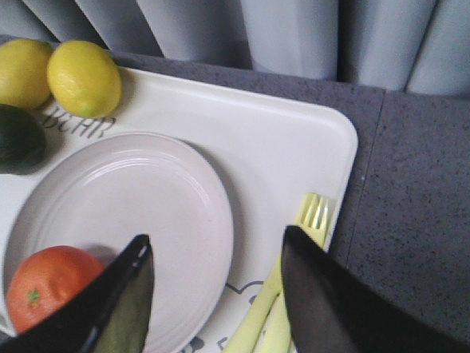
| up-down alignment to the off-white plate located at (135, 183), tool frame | down by 8.2 cm |
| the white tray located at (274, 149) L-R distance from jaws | right by 4.8 cm |
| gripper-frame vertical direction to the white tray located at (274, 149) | down |
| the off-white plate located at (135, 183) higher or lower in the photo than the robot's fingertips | higher |
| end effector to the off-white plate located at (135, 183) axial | 22.8 cm |
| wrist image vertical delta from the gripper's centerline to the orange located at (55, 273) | down by 10.3 cm |
